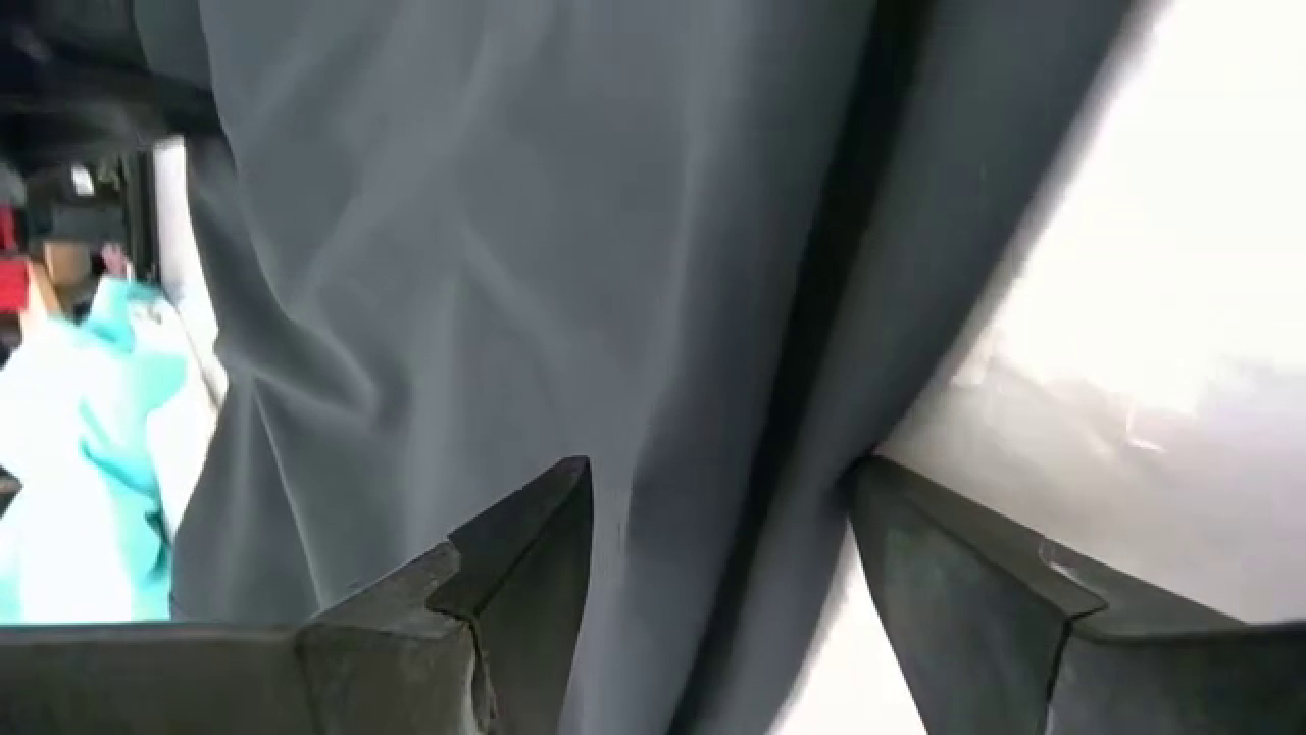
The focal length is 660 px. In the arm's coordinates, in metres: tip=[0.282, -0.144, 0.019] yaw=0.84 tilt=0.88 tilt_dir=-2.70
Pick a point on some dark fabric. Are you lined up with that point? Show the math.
Dark fabric: pixel (556, 252)
Going straight down, the gripper lands at: (755, 481)
Offset right in the image ≈ -0.051 m
Offset up in the image ≈ 0.044 m
Image right, in the arm's axes = (cos(yaw), sin(yaw)) = (cos(0.84), sin(0.84)) = (0.667, 0.745)
Image up, in the arm's axes = (-sin(yaw), cos(yaw)) = (-0.745, 0.667)
Move = offset right * image right + offset up * image up = -0.051 * (0.667, 0.745) + 0.044 * (-0.745, 0.667) = (-0.067, -0.009) m
Goal = tip + move = (0.282, -0.144) + (-0.067, -0.009) = (0.215, -0.153) m
Length of the move = sqrt((-0.067)^2 + (-0.009)^2) = 0.068 m
Lined up (within 0.02 m)? 0.068 >= 0.02, so no
